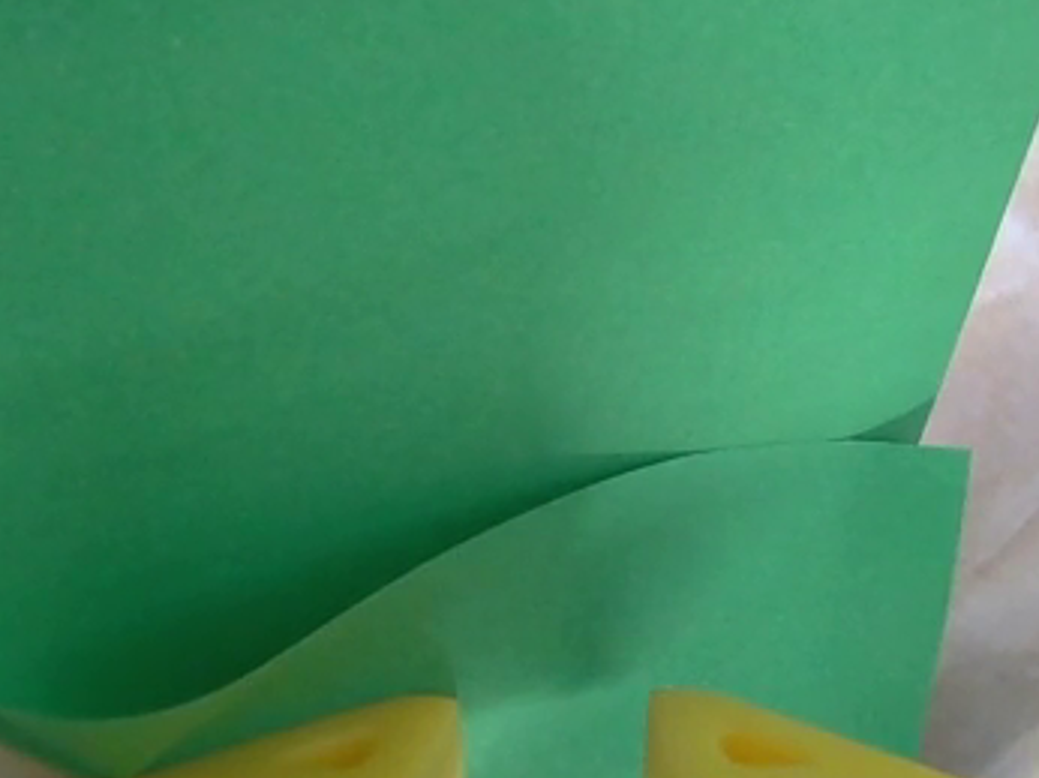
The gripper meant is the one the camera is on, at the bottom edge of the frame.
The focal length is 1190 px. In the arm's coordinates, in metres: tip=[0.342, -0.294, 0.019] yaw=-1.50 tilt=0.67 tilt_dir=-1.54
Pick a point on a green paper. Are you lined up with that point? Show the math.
Green paper: pixel (361, 67)
Going straight down, the gripper lands at: (507, 706)
Offset right in the image ~ -0.008 m
Offset up in the image ~ 0.055 m
Image right, in the arm's axes = (cos(yaw), sin(yaw)) = (cos(-1.50), sin(-1.50)) = (0.071, -0.997)
Image up, in the arm's axes = (-sin(yaw), cos(yaw)) = (0.997, 0.071)
Move = offset right * image right + offset up * image up = -0.008 * (0.071, -0.997) + 0.055 * (0.997, 0.071) = (0.054, 0.012) m
Target = tip + move = (0.342, -0.294) + (0.054, 0.012) = (0.396, -0.282) m
Length of the move = sqrt(0.054**2 + 0.012**2) = 0.055 m
Lined up (within 0.02 m)? 0.055 >= 0.02, so no
